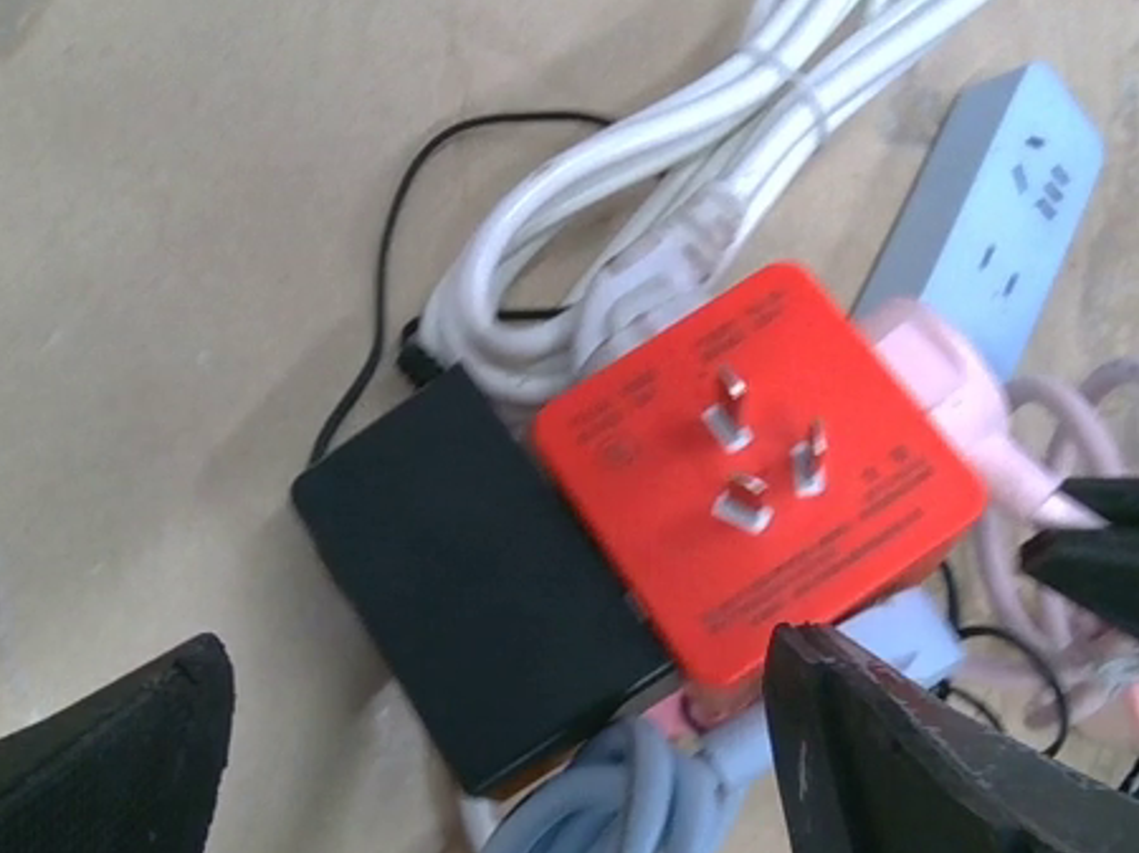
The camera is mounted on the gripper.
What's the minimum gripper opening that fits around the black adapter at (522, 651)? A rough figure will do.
4 centimetres
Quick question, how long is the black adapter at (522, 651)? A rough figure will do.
7 centimetres
